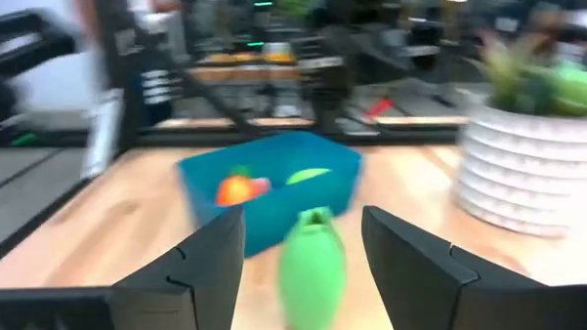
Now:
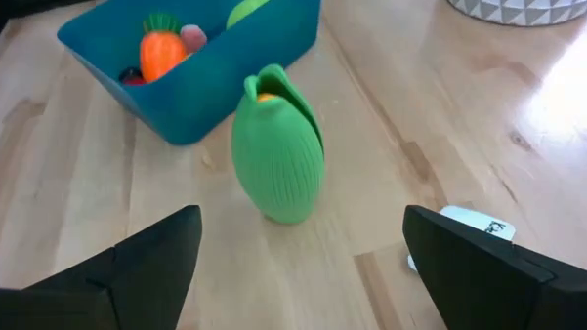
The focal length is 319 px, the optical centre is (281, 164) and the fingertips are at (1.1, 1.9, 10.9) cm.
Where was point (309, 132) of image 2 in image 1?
[337, 254]
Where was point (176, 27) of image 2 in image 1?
[252, 177]
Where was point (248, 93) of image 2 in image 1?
[300, 220]
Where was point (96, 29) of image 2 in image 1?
[202, 165]
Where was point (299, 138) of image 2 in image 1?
[329, 256]
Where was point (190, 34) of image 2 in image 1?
[261, 183]
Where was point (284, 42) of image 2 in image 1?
[325, 202]
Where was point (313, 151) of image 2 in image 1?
[336, 271]
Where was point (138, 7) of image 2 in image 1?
[232, 159]
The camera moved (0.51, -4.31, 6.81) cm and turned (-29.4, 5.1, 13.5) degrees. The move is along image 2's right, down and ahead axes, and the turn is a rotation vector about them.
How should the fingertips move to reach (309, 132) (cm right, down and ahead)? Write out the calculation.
In image 1: (337, 254)
Lens distortion: small
Corrected for the turn = (337, 254) rotated by (29.4, -5.1, -13.5) degrees = (307, 76)
Shift in y = 76 − 132 = -56 px
Pixels from centre = 76 − 164 = -88 px
Depth = (focal length × move down − pixels from centre × move ahead) / shift = (319 × (-4.31) − (-88) × 6.81) / (-56) = (-1374.89 − (-599.28)) / (-56) = -775.61 / (-56) = 13.9 cm
Right of the camera = (x − centre x) × depth / focal length = (309 − 281) × 13.9 / 319 = 1.2 cm
Down from the camera = (y − centre y) × depth / focal length = (132 − 164) × 13.9 / 319 = -1.4 cm
Offset = (right, down, depth) − fingertips = (1.2, -1.4, 13.9) − (1.1, 1.9, 10.9) = (0.1, -3.3, 3.0) cm
Would closing now pinch that exact spot? no
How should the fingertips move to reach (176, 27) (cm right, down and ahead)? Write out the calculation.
In image 1: (252, 177)
Lens distortion: small
Corrected for the turn = (252, 177) rotated by (29.4, -5.1, -13.5) degrees = (201, 13)
Shift in x = 201 − 176 = 25 px
Pixels from centre = 201 − 281 = -80 px
Depth = (focal length × move right − pixels from centre × move ahead) / shift = (319 × 0.51 − (-80) × 6.81) / 25 = (162.69 − (-544.8)) / 25 = 707.49 / 25 = 28.3 cm
Right of the camera = (x − centre x) × depth / focal length = (176 − 281) × 28.3 / 319 = -9.3 cm
Down from the camera = (y − centre y) × depth / focal length = (27 − 164) × 28.3 / 319 = -12.2 cm
Offset = (right, down, depth) − fingertips = (-9.3, -12.2, 28.3) − (1.1, 1.9, 10.9) = (-10.4, -14.1, 17.4) cm
Would closing now pinch that exact spot? no
